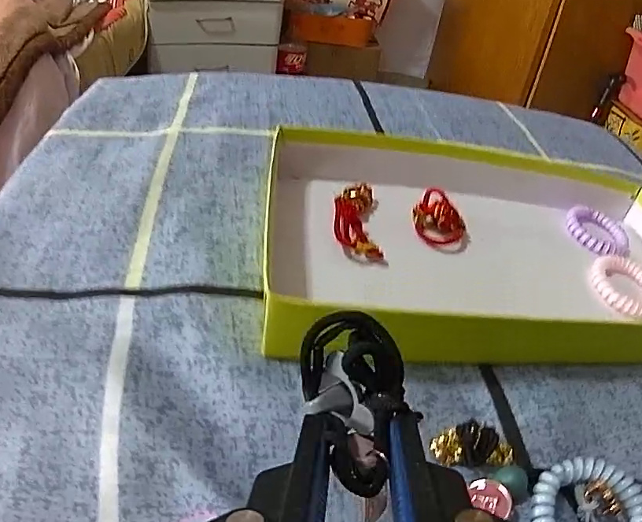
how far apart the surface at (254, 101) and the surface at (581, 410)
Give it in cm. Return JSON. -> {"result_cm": 33.0}
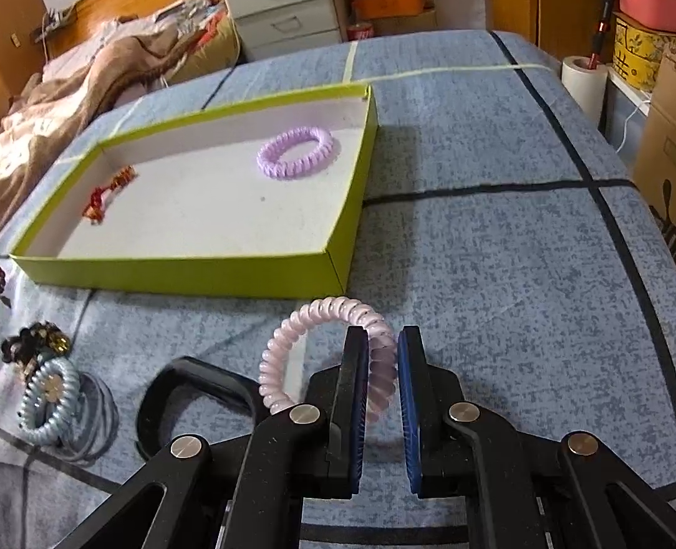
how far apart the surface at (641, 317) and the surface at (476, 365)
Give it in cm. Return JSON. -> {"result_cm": 7.8}
